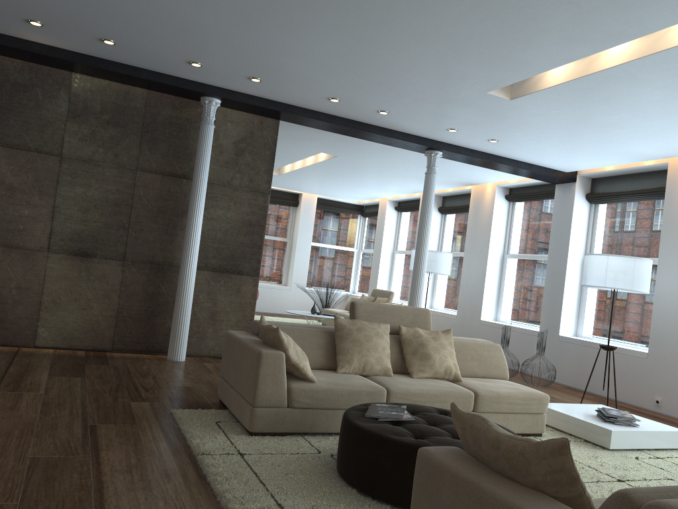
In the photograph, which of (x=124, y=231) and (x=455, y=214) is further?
(x=455, y=214)

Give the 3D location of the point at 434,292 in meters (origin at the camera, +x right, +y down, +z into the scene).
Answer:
(1.95, 0.78, 12.02)

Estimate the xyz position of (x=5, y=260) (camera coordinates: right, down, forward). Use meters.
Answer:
(-3.38, 0.06, 5.95)

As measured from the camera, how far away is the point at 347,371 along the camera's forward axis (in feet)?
15.0

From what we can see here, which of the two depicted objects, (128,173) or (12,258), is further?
(128,173)

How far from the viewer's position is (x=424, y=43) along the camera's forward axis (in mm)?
4524

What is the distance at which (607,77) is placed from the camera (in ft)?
15.5

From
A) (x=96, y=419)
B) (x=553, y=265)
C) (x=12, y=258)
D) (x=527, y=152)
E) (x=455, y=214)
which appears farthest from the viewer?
(x=455, y=214)

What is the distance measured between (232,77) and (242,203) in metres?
1.54

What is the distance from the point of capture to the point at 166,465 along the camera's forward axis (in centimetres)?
321

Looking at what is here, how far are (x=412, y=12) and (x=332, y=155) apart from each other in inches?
217

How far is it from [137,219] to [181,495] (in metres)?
4.19

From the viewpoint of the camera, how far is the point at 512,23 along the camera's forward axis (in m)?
4.01

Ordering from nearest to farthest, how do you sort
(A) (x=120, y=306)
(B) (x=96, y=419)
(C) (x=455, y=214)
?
(B) (x=96, y=419), (A) (x=120, y=306), (C) (x=455, y=214)

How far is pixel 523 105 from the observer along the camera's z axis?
5.70 metres

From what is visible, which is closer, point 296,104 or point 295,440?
point 295,440

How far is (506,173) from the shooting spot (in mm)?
9026

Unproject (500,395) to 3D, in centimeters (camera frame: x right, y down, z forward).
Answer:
(129, 113, 470)

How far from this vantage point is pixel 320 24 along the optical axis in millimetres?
4422

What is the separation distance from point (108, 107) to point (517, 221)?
6766mm

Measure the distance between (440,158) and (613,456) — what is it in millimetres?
4993

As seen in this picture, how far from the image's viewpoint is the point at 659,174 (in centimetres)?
759

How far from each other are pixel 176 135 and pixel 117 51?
47.2 inches
